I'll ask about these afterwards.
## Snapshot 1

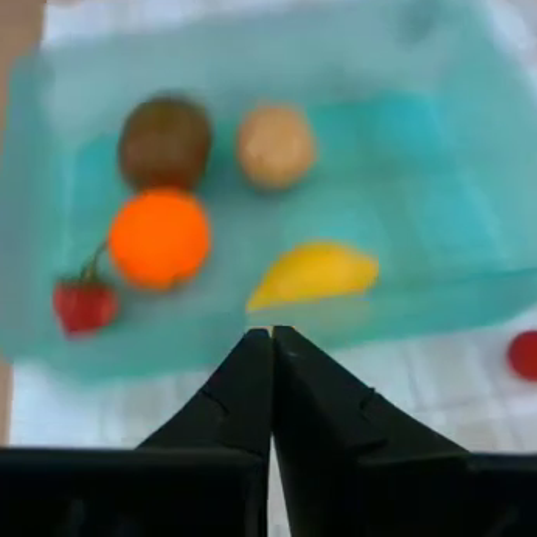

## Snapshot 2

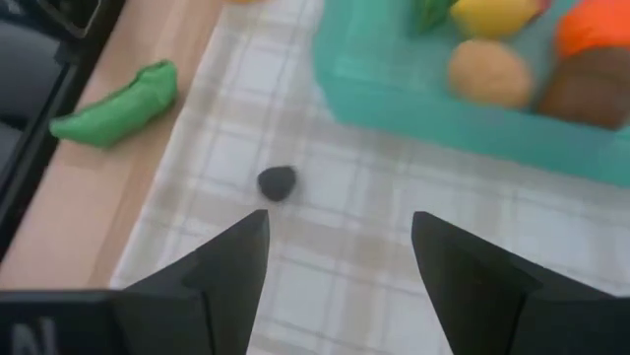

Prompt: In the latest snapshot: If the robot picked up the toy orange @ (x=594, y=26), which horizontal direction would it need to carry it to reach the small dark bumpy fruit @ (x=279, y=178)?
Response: left

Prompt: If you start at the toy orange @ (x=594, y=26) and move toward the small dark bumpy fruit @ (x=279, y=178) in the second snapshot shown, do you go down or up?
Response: down

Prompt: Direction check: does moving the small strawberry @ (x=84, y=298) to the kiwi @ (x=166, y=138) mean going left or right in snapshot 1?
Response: right

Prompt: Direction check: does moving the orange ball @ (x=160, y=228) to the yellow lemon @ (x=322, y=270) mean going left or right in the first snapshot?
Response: right

